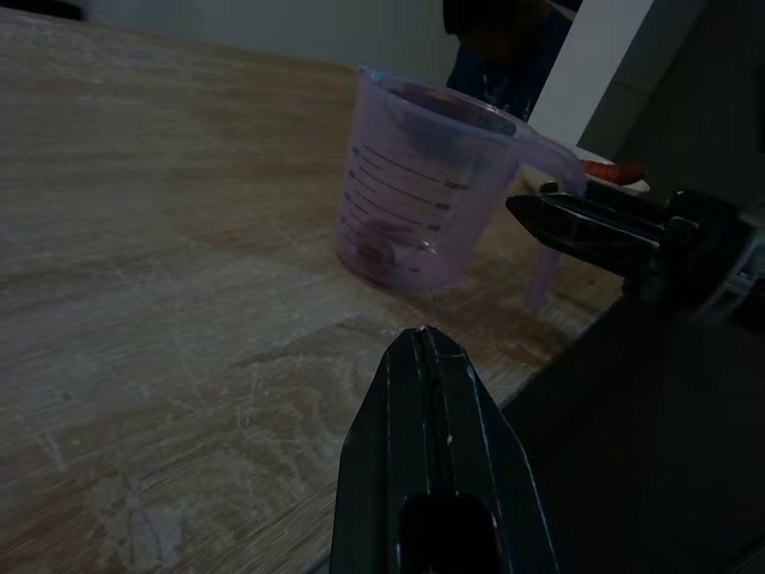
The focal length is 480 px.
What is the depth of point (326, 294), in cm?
26.0
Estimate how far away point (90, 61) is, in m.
0.456
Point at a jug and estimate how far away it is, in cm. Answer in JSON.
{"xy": [436, 156], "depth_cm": 23.4}
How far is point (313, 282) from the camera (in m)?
0.265
